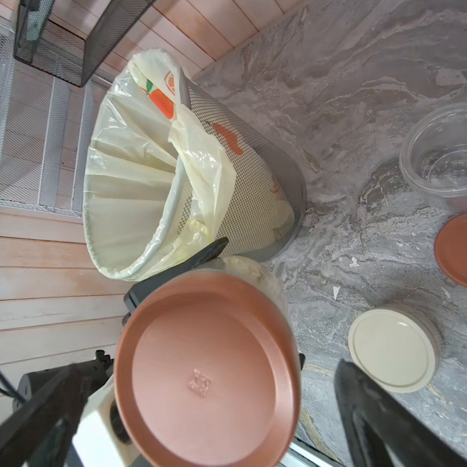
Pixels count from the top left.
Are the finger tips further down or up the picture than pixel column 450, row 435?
Up
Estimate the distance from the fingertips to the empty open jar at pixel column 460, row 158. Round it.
39 centimetres
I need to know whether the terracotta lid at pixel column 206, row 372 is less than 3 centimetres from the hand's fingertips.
Yes
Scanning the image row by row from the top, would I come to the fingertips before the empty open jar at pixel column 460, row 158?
No
